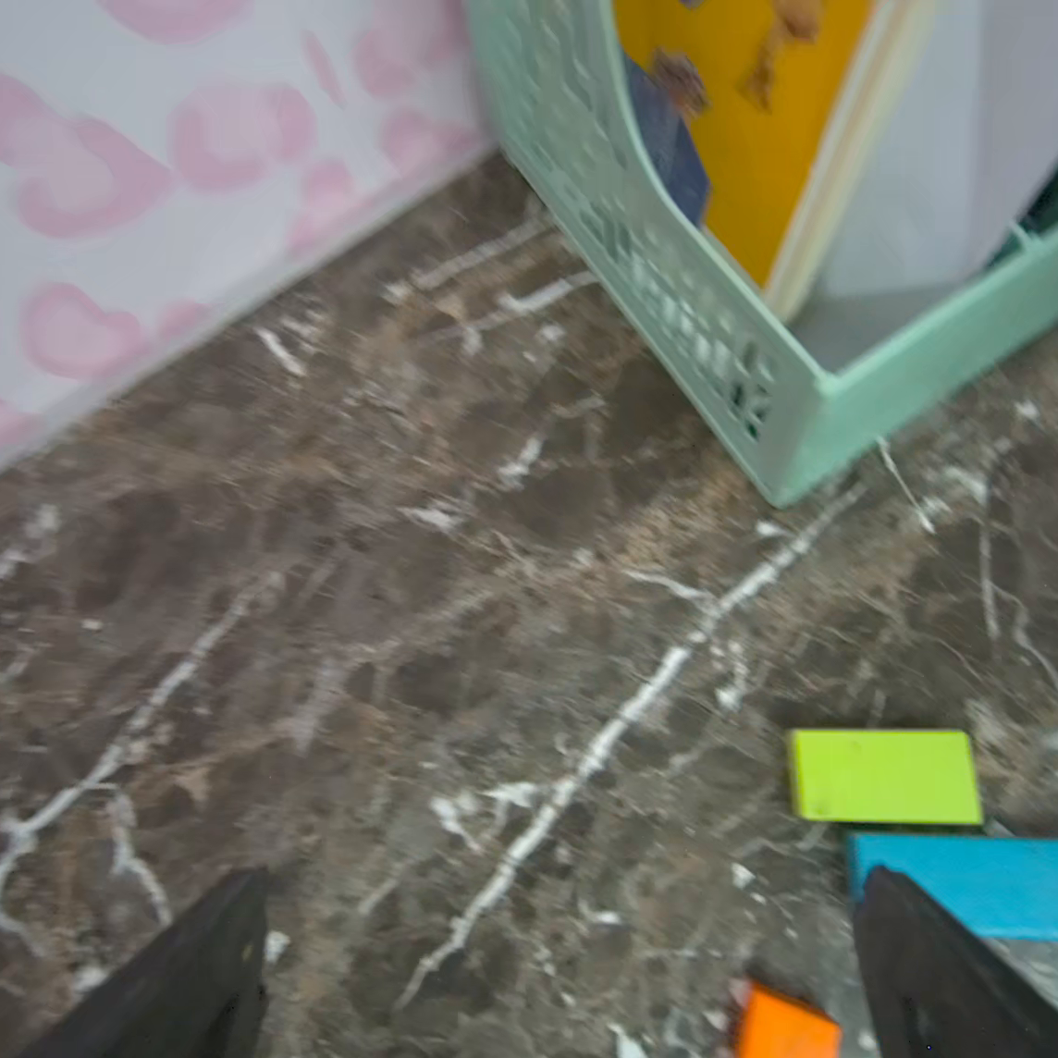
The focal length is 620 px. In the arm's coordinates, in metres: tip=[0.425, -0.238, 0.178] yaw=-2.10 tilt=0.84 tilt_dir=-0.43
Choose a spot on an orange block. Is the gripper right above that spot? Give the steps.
Orange block: at (786, 1057)
Spot straight below the gripper: (606, 847)
Gap right in the picture ≈ 0.060 m
Gap up in the picture ≈ -0.060 m
Picture right, in the arm's axes = (cos(yaw), sin(yaw)) = (cos(-2.10), sin(-2.10)) = (-0.505, -0.863)
Picture up, in the arm's axes = (-sin(yaw), cos(yaw)) = (0.863, -0.505)
Move = gap right * picture right + gap up * picture up = 0.060 * (-0.505, -0.863) + (-0.060) * (0.863, -0.505) = (-0.082, -0.021) m
New position = tip + move = (0.425, -0.238) + (-0.082, -0.021) = (0.343, -0.259) m
Length of the move = sqrt((-0.082)^2 + (-0.021)^2) = 0.085 m
Lined up (within 0.02 m)? 0.085 >= 0.02, so no
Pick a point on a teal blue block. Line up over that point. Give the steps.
Teal blue block: at (1020, 888)
Spot straight below the gripper: (606, 847)
Gap right in the picture ≈ 0.143 m
Gap up in the picture ≈ -0.011 m
Picture right, in the arm's axes = (cos(yaw), sin(yaw)) = (cos(-2.10), sin(-2.10)) = (-0.505, -0.863)
Picture up, in the arm's axes = (-sin(yaw), cos(yaw)) = (0.863, -0.505)
Move = gap right * picture right + gap up * picture up = 0.143 * (-0.505, -0.863) + (-0.011) * (0.863, -0.505) = (-0.082, -0.118) m
New position = tip + move = (0.425, -0.238) + (-0.082, -0.118) = (0.343, -0.356) m
Length of the move = sqrt((-0.082)^2 + (-0.118)^2) = 0.144 m
Lined up already (within 0.02 m)? 0.144 >= 0.02, so no
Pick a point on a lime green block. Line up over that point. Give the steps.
Lime green block: at (867, 776)
Spot straight below the gripper: (606, 847)
Gap right in the picture ≈ 0.098 m
Gap up in the picture ≈ 0.024 m
Picture right, in the arm's axes = (cos(yaw), sin(yaw)) = (cos(-2.10), sin(-2.10)) = (-0.505, -0.863)
Picture up, in the arm's axes = (-sin(yaw), cos(yaw)) = (0.863, -0.505)
Move = gap right * picture right + gap up * picture up = 0.098 * (-0.505, -0.863) + 0.024 * (0.863, -0.505) = (-0.029, -0.097) m
New position = tip + move = (0.425, -0.238) + (-0.029, -0.097) = (0.396, -0.335) m
Length of the move = sqrt((-0.029)^2 + (-0.097)^2) = 0.101 m
Lined up already (within 0.02 m)? 0.101 >= 0.02, so no
